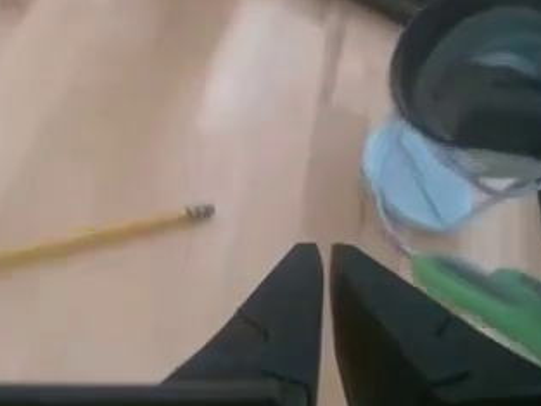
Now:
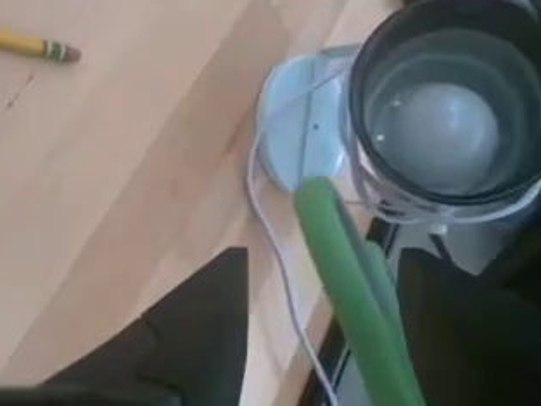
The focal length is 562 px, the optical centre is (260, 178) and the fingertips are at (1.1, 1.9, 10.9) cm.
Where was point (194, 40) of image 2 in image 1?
[289, 159]
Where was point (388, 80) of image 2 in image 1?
[432, 89]
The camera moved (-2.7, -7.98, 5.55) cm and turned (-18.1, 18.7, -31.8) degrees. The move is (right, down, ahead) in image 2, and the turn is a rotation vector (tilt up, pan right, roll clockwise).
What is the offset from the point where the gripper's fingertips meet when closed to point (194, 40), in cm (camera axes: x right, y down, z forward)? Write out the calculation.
Match in image 1: (289, 159)
Lens distortion: small
Corrected for the turn = (289, 159) rotated by (18.1, -18.7, 31.8) degrees = (165, -55)
Parallax in y = -55 - 40 = -95 px
Pixels from centre = -55 - 178 = -233 px
Depth = (focal length * move down - pixels from centre * move ahead) / parallax = (562 * (-7.98) - (-233) * 5.55) / (-95) = (-4484.76 - (-1293.15)) / (-95) = -3191.61 / (-95) = 33.6 cm
Right of the camera = (x - centre x) * depth / focal length = (194 - 260) * 33.6 / 562 = -3.9 cm
Down from the camera = (y - centre y) * depth / focal length = (40 - 178) * 33.6 / 562 = -8.3 cm
From the fingertips = (right, down, depth) - fingertips = (-3.9, -8.3, 33.6) - (1.1, 1.9, 10.9) = (-5.0, -10.2, 22.7) cm
Between the fingers? no
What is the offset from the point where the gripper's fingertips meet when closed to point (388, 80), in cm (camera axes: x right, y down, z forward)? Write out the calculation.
Match in image 1: (432, 89)
Lens distortion: small
Corrected for the turn = (432, 89) rotated by (18.1, -18.7, 31.8) degrees = (328, -29)
Parallax in y = -29 - 80 = -109 px
Pixels from centre = -29 - 178 = -207 px
Depth = (focal length * move down - pixels from centre * move ahead) / parallax = (562 * (-7.98) - (-207) * 5.55) / (-109) = (-4484.76 - (-1148.85)) / (-109) = -3335.91 / (-109) = 30.6 cm
Right of the camera = (x - centre x) * depth / focal length = (388 - 260) * 30.6 / 562 = 7.0 cm
Down from the camera = (y - centre y) * depth / focal length = (80 - 178) * 30.6 / 562 = -5.3 cm
From the fingertips = (right, down, depth) - fingertips = (7.0, -5.3, 30.6) - (1.1, 1.9, 10.9) = (5.9, -7.2, 19.7) cm
Between the fingers? no
